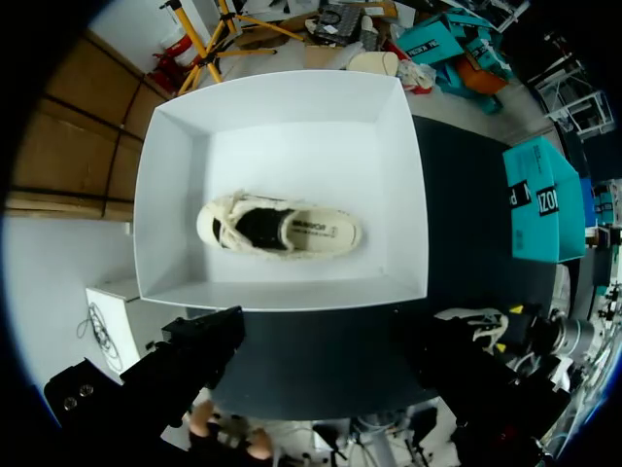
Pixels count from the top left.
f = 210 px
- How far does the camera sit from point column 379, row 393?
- 34.9 centimetres
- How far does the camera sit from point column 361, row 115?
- 31.7 centimetres
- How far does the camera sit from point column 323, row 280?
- 34.0 centimetres
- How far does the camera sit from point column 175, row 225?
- 30.4 centimetres
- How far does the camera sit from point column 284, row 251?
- 27.5 centimetres
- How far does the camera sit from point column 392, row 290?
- 25.0 centimetres
